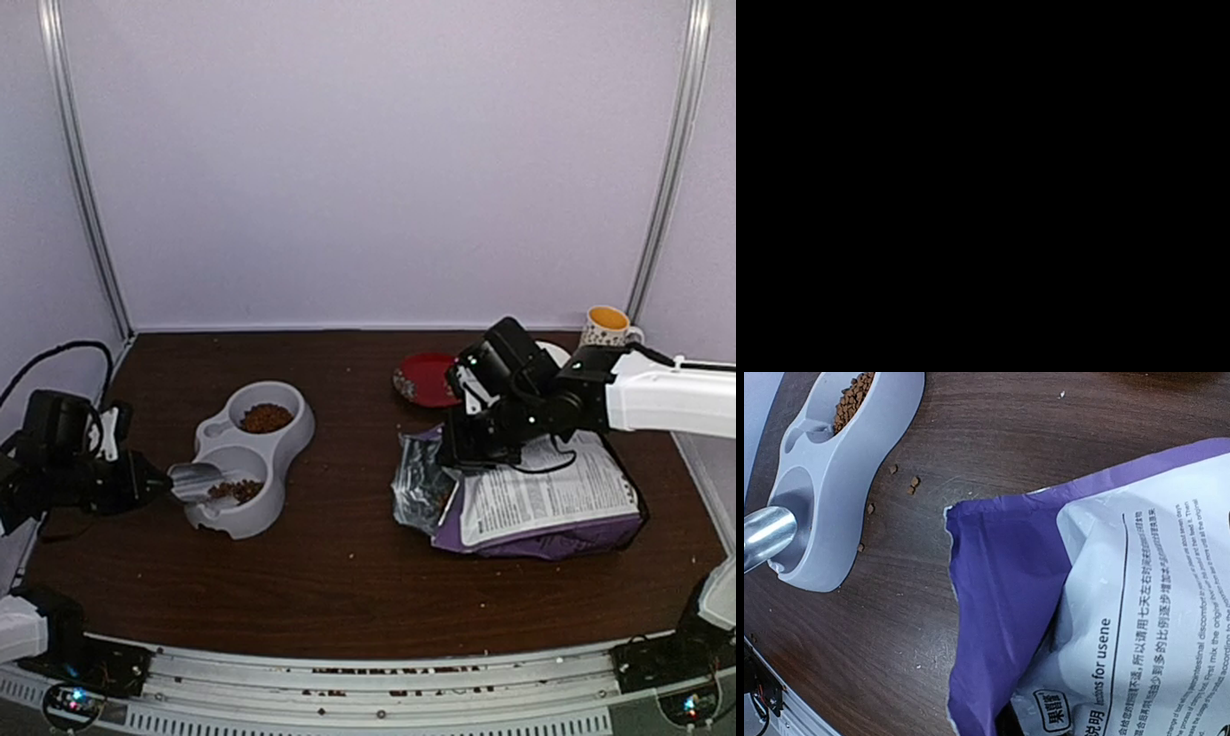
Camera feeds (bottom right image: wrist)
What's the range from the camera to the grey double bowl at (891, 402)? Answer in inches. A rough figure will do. Depth: 10 in.
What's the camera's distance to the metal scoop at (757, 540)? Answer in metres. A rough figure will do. Close to 0.26 m.
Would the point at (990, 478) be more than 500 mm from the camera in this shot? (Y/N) N
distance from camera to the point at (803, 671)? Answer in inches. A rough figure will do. Estimated at 14 in.
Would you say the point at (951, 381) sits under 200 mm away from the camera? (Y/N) N
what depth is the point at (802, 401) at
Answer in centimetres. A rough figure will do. Roughly 39 cm.
